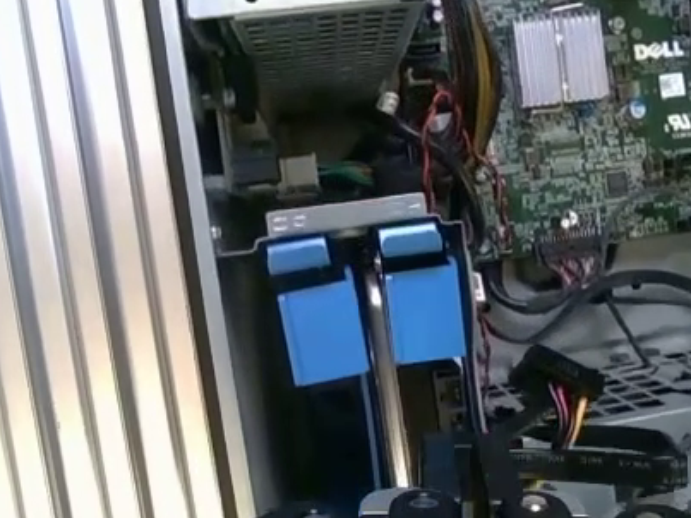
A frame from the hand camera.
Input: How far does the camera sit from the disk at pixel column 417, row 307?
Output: It's 18.9 centimeters away.
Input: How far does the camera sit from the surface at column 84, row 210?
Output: It's 34.1 centimeters away.
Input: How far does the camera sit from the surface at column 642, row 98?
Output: It's 32.3 centimeters away.
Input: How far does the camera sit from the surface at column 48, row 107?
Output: It's 33.9 centimeters away.
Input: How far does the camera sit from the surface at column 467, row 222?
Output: It's 27.5 centimeters away.
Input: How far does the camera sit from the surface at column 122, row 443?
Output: It's 34.7 centimeters away.
